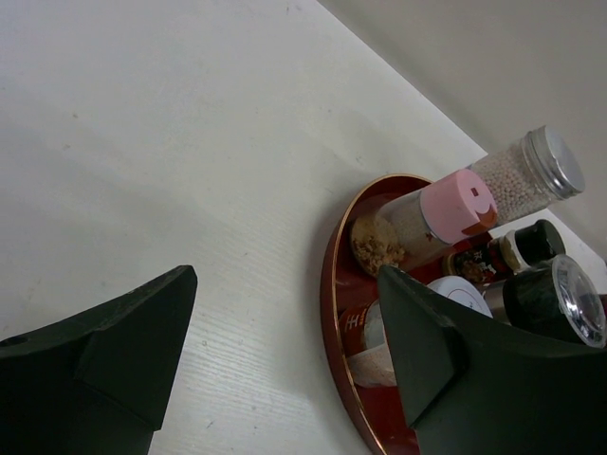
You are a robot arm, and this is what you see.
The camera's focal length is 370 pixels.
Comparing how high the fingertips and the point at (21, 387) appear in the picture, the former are higher.
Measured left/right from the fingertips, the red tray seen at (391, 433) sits 7.7 cm right.
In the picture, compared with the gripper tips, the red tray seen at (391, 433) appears lower.
